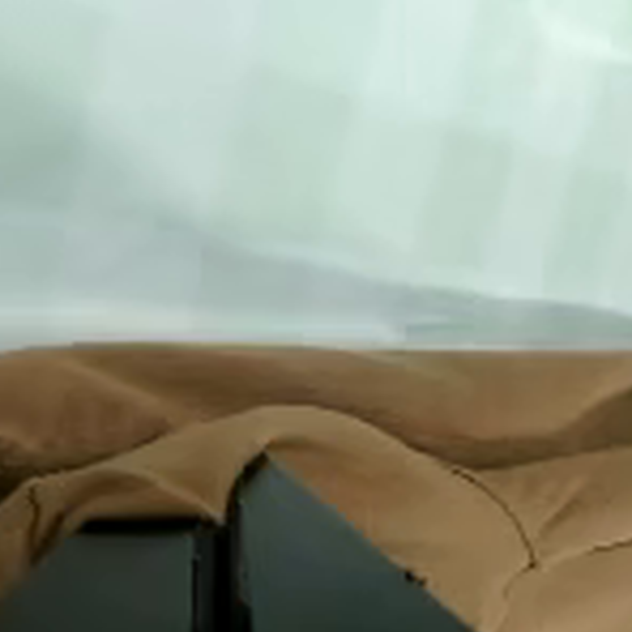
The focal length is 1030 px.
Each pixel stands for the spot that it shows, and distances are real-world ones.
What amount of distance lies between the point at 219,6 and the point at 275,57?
0.021 metres

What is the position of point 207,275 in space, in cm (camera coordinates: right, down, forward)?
(-2.5, -0.9, 23.4)

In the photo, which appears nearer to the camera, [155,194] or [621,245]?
[155,194]

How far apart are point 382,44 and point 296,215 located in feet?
0.155

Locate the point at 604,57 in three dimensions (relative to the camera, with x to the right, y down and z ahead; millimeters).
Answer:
(90, -81, 330)

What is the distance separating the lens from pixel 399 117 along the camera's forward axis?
0.876ft

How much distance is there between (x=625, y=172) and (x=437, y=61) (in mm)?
119

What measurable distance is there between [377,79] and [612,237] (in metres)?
0.147

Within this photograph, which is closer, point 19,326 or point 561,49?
point 19,326

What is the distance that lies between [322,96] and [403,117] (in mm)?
32

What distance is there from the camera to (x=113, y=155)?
0.675 ft

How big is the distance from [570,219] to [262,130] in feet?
0.481

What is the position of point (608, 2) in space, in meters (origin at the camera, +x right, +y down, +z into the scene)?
(0.089, -0.096, 0.322)

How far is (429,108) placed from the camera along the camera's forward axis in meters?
0.275

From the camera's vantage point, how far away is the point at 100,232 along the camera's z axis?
20.9cm

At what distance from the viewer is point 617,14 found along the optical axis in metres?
0.328

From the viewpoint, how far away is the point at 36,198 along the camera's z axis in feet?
0.641

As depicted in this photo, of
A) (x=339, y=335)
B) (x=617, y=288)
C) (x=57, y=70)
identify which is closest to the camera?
(x=57, y=70)

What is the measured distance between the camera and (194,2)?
0.683ft

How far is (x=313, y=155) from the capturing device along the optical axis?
0.248 meters

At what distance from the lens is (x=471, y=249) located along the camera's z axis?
1.011 feet

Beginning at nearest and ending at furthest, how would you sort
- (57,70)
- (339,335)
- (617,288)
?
1. (57,70)
2. (339,335)
3. (617,288)

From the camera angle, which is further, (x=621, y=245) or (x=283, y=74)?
(x=621, y=245)
